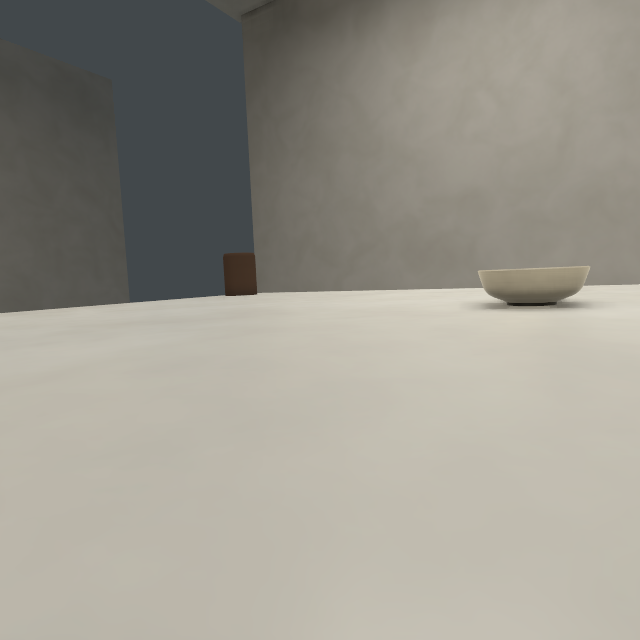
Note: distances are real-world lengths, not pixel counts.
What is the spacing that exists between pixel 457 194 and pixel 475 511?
3.688 meters

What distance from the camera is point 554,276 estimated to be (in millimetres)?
522

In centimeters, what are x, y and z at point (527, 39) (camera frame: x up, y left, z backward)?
(192.8, -142.6, -313.5)

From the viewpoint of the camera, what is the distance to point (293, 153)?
424.2 centimetres

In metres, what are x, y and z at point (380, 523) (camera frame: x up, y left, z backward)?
(-0.038, -0.011, -0.086)

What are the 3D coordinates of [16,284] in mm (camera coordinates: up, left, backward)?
(378, 3233, -4859)

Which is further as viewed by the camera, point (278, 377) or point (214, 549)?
point (278, 377)

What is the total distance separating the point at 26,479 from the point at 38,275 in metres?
5.819

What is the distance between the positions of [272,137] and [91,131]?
2662mm

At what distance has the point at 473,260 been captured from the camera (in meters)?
3.476

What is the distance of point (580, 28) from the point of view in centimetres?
296.8

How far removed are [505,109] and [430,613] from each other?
3.776 meters

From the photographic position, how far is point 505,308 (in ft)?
1.784

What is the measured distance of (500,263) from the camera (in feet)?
11.074

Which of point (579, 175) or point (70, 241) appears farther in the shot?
point (70, 241)

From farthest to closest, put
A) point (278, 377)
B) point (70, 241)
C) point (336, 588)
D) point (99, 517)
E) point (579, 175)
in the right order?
point (70, 241)
point (579, 175)
point (278, 377)
point (99, 517)
point (336, 588)

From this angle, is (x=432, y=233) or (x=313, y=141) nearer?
(x=432, y=233)

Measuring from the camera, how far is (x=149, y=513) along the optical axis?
94 millimetres

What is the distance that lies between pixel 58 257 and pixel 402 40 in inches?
167.78

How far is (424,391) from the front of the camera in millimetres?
180

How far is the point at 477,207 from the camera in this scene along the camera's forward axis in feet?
11.226

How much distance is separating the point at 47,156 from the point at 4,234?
1031mm

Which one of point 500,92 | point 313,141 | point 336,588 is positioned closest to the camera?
point 336,588
